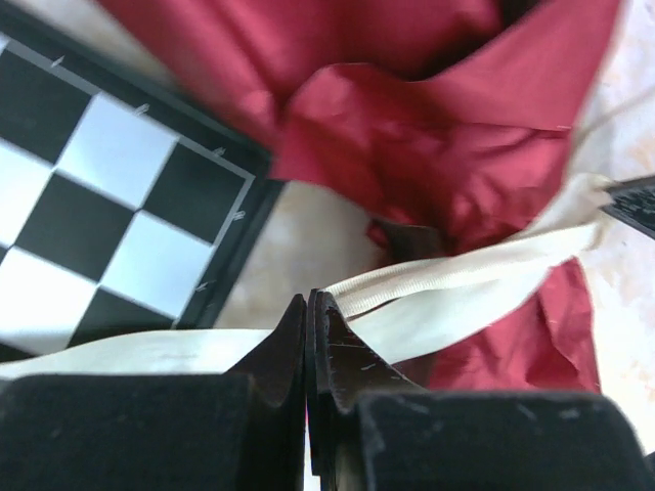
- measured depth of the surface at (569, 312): 22cm
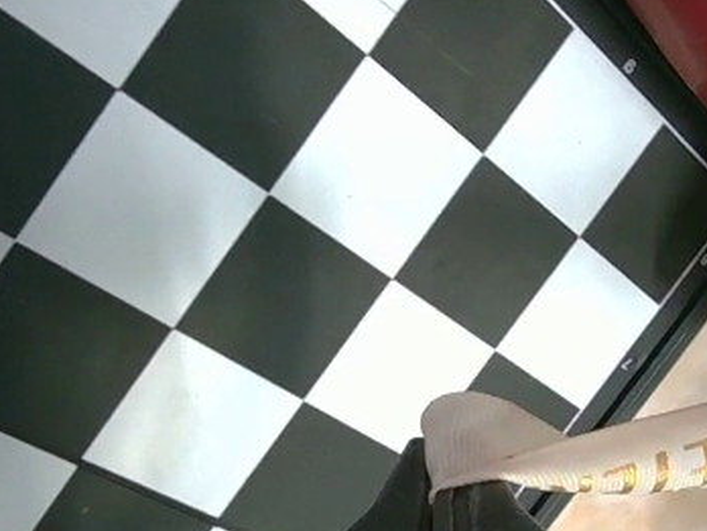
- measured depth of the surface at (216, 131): 18cm
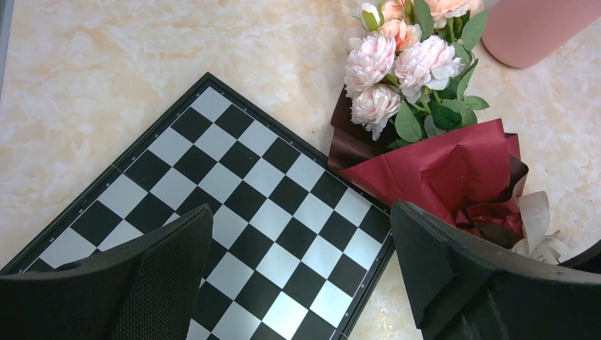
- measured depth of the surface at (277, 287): 32cm
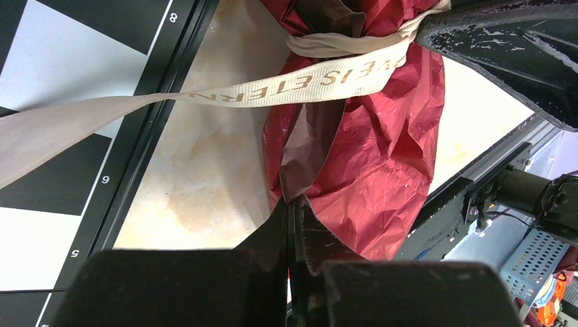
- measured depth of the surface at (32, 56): 9cm
